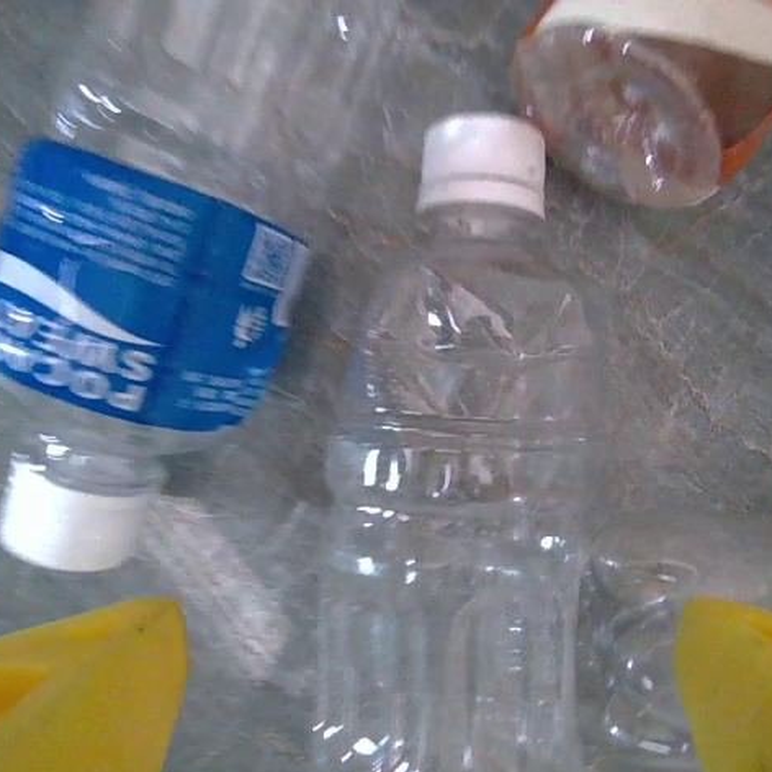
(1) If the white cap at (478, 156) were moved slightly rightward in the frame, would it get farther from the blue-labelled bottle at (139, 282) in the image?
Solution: yes
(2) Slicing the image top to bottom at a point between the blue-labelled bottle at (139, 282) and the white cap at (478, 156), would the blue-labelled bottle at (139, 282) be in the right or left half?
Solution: left
